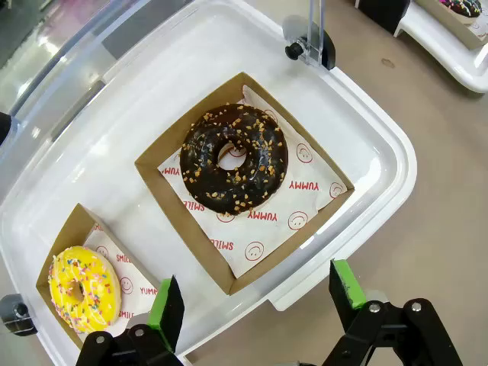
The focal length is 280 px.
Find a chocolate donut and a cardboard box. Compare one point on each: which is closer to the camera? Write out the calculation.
Chocolate donut: at (234, 191), depth: about 21.2 cm
Cardboard box: at (168, 142), depth: about 24.4 cm
Compare the depths: 21.2 < 24.4
Answer: chocolate donut
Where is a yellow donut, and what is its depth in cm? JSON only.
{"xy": [84, 281], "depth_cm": 22.4}
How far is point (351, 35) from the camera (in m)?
0.256
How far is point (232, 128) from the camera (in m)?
0.216
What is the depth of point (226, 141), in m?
0.224
